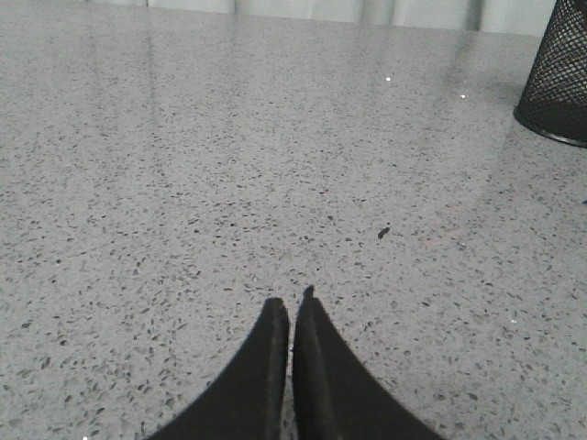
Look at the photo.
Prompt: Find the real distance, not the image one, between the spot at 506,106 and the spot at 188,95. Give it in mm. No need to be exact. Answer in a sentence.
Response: My estimate is 247mm.

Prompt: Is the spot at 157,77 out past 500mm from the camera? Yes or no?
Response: No

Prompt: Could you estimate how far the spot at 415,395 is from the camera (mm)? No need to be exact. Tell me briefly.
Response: Roughly 150mm from the viewpoint.

